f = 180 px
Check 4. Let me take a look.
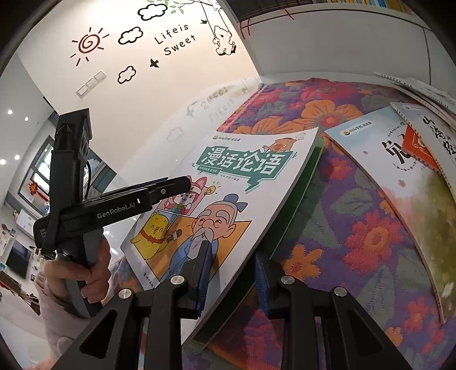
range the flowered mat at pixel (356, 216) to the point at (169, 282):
130 mm.
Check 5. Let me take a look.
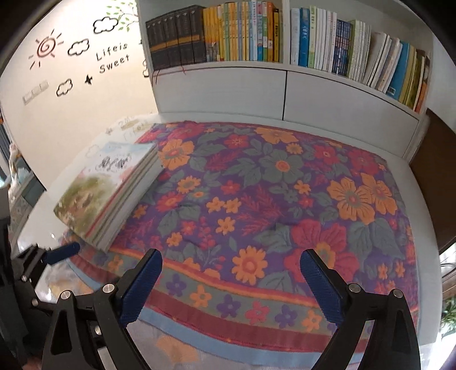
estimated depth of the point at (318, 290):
78 mm.
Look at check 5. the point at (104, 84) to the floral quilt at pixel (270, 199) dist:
1868 mm.
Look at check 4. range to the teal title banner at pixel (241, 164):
177 mm.
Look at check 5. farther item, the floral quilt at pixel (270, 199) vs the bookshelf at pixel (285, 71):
The bookshelf.
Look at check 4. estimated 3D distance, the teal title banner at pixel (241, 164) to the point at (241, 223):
72 mm.
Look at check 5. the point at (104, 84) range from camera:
1070 mm.
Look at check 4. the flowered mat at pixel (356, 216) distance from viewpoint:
105 mm.
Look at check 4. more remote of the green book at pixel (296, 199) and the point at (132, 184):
The point at (132, 184).
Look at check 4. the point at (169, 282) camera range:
74 mm.
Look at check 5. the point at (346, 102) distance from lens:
384 mm.
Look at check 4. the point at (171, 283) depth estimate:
73 mm.
